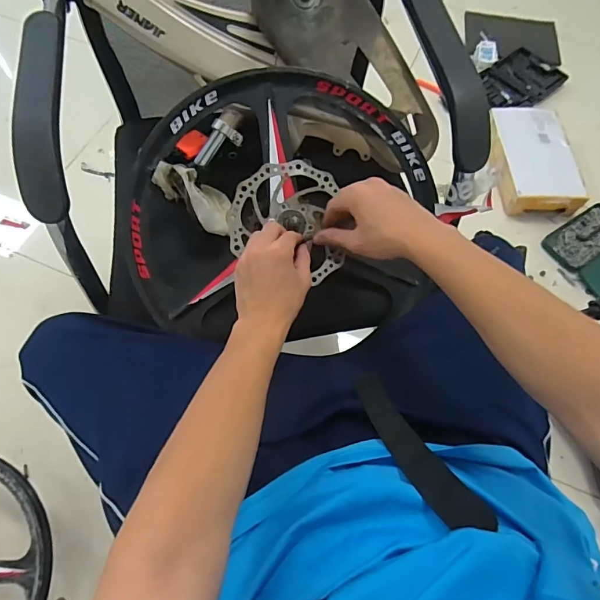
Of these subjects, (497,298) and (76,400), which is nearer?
(497,298)

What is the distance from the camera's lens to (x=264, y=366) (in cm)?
39.9

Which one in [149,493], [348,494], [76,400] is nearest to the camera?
[149,493]

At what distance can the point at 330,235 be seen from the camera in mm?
493

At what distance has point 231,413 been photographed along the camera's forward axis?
346 millimetres

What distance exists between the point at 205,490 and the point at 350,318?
0.35m

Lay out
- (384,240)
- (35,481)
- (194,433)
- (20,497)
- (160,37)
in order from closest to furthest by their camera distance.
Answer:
(194,433), (384,240), (160,37), (20,497), (35,481)

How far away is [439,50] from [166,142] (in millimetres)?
360

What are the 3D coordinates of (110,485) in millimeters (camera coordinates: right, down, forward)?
(-192, 188, 440)

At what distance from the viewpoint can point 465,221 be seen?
1242mm

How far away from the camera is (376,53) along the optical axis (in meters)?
0.62

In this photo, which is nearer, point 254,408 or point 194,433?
point 194,433

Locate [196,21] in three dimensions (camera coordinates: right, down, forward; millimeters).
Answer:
(-141, -381, 596)

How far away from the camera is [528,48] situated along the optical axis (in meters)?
1.54

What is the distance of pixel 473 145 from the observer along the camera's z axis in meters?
0.52

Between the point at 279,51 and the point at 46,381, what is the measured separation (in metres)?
0.53

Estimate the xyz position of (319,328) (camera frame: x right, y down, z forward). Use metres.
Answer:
(0.026, 0.039, 0.594)

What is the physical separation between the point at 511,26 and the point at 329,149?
1342 millimetres

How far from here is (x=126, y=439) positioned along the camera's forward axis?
464mm

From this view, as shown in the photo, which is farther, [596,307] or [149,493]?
[596,307]

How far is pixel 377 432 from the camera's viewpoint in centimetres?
44.1

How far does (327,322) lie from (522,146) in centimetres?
107.0

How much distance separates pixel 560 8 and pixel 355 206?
213.4cm
